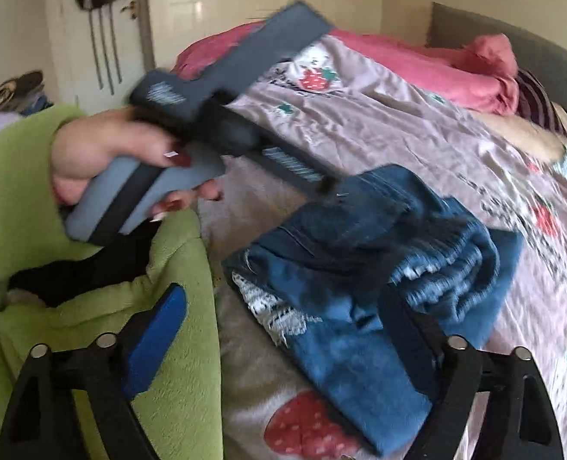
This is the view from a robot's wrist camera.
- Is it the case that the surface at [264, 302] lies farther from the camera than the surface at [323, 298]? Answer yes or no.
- Yes
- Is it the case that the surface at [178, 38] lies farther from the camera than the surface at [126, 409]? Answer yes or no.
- Yes
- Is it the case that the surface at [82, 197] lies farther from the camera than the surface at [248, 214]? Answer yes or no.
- No
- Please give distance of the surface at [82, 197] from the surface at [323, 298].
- As the crow flies, the surface at [82, 197] to the surface at [323, 298] is 6.5 inches.
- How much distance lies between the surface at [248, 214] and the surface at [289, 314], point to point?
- The segment joining the surface at [248, 214] and the surface at [289, 314] has a length of 5.1 inches.
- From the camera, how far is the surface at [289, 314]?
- In camera coordinates, the surface at [289, 314] has a depth of 6.8 inches.
